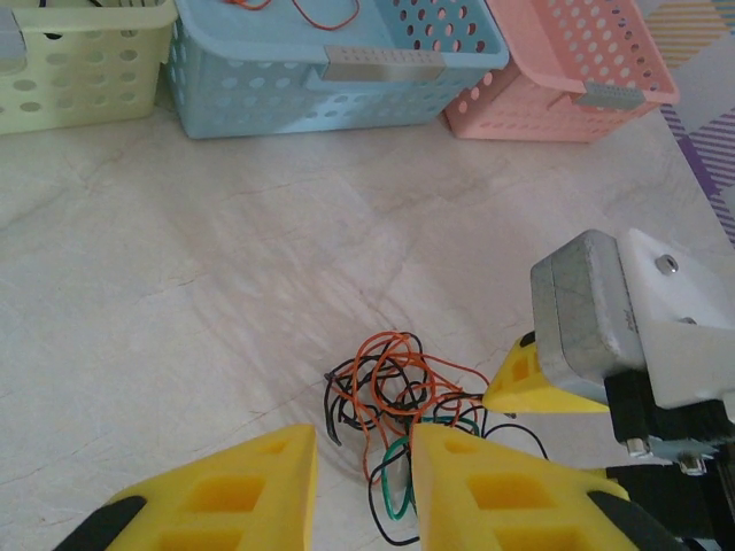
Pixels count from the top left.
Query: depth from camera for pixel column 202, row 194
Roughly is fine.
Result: About 0.26 m.
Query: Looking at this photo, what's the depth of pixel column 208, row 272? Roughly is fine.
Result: About 0.25 m.
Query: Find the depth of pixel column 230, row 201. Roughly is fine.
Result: About 0.27 m.
